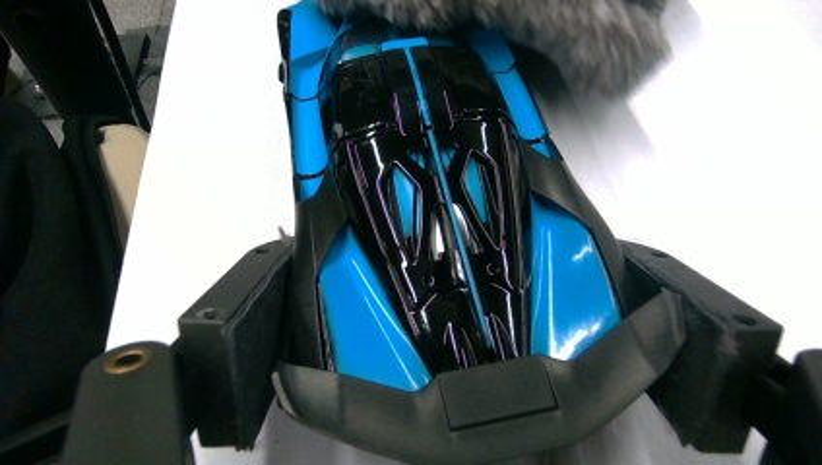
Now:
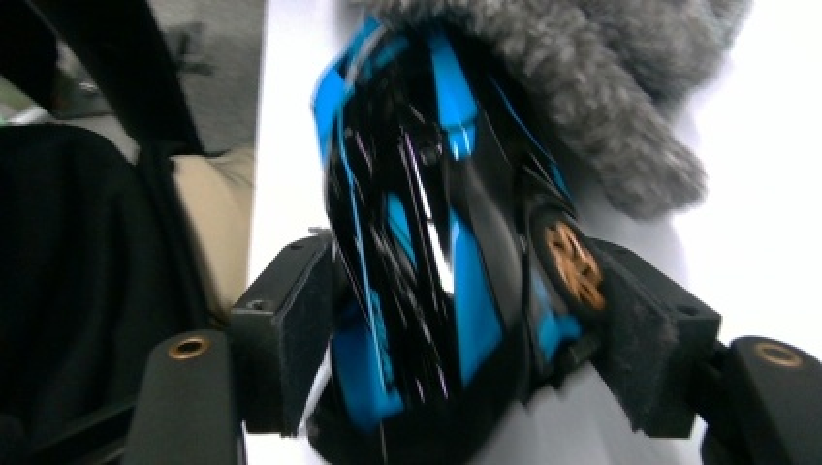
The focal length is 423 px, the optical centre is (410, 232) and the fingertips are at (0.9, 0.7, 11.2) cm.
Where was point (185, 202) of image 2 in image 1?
[107, 167]
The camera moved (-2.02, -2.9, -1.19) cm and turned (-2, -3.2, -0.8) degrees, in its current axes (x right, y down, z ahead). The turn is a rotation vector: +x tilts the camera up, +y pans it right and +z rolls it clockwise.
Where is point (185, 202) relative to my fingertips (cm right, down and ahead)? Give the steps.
Match in image 1: (107, 167)
Lens distortion: small
With the camera's turn undone = (107, 167) rotated by (2, 3.2, 0.8) degrees = (141, 151)
Disparity in y = 151 − 202 = -51 px
Pixels from centre = 151 − 232 = -81 px
Depth = (focal length × move down − pixels from centre × move ahead) ÷ disparity = (423 × (-2.9) − (-81) × (-1.19)) ÷ (-51) = (-1226.7 − 96.39) ÷ (-51) = -1323.09 ÷ (-51) = 25.9 cm
Right of the camera = (x − centre x) × depth ÷ focal length = (185 − 410) × 25.9 ÷ 423 = -13.8 cm
Down from the camera = (y − centre y) × depth ÷ focal length = (202 − 232) × 25.9 ÷ 423 = -1.8 cm
Offset = (right, down, depth) − fingertips = (-13.8, -1.8, 25.9) − (0.9, 0.7, 11.2) = (-14.7, -2.5, 14.7) cm
Between the fingers? no
